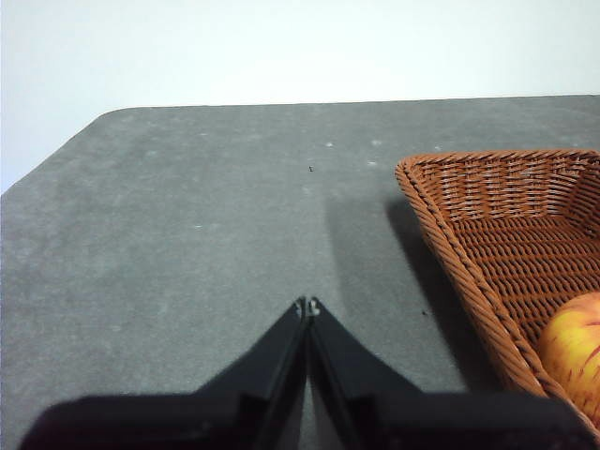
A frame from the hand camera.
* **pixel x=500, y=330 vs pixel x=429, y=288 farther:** pixel x=429, y=288
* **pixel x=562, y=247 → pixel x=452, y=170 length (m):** 0.11
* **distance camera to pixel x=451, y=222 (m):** 0.39
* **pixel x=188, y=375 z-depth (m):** 0.26
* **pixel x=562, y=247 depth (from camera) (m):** 0.35
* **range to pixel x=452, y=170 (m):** 0.38
